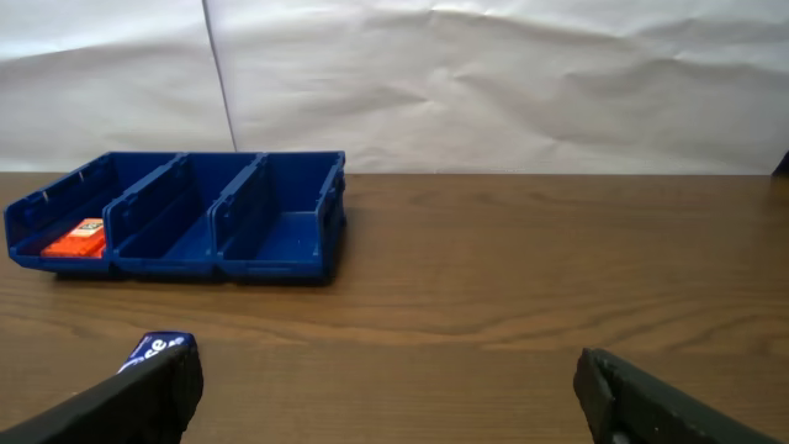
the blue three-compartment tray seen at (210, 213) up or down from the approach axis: down
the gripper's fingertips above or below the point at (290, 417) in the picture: above
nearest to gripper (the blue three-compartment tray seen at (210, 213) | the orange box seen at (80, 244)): the blue three-compartment tray
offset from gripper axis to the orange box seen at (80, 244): 12.4 inches left, 5.2 inches down
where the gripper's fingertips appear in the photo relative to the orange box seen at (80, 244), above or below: below
